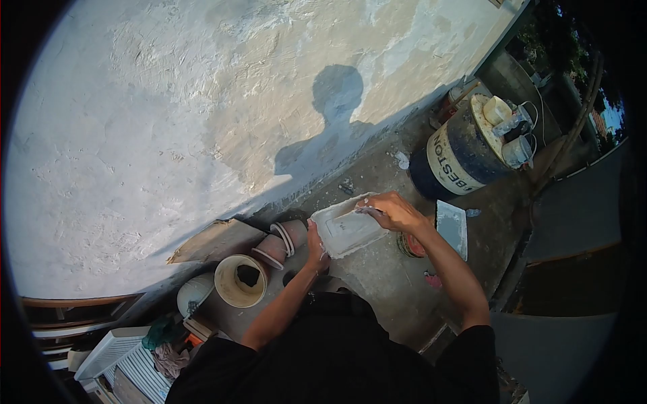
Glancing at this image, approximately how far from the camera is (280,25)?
0.890 ft

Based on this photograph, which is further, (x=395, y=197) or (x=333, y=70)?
(x=333, y=70)

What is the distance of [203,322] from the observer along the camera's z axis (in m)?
1.179

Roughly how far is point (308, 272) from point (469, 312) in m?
0.355

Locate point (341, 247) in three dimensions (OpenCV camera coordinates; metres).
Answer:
(0.048, 0.108, 0.488)

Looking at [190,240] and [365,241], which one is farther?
[190,240]

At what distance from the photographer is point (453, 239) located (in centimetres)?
115.4

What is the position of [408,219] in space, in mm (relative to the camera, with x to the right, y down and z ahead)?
(167, 32, 371)

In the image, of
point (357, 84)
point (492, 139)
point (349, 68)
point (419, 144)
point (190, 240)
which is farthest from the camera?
point (419, 144)

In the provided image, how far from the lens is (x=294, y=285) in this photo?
42.8 centimetres

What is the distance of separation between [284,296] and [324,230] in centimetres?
18.5

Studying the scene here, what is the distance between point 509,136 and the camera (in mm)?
916

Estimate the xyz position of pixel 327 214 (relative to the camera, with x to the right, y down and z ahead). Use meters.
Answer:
(0.014, 0.029, 0.495)

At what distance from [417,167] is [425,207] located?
1.166 ft

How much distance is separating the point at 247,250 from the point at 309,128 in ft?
3.033

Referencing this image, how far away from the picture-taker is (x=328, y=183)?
5.112 feet

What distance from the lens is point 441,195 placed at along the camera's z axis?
150.9cm

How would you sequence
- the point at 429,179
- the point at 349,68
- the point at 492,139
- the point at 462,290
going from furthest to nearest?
the point at 429,179, the point at 492,139, the point at 349,68, the point at 462,290

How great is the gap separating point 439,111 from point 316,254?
2.439 meters

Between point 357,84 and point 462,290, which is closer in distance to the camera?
point 462,290

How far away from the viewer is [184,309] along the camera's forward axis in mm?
921

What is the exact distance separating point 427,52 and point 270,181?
0.995 m

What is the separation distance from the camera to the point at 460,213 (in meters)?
1.187
